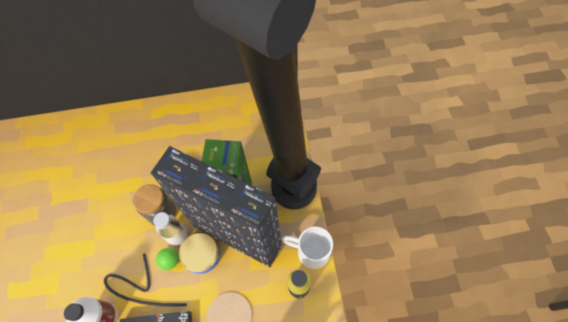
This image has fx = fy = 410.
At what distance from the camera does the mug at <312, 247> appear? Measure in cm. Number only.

89.3

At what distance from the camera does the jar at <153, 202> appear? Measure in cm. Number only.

84.7

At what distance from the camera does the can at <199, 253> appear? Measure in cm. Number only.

86.4

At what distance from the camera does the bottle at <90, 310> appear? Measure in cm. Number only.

75.5

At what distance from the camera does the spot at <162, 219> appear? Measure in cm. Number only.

79.7

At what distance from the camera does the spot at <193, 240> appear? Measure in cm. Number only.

87.6

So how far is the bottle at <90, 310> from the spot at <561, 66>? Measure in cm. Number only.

218.4

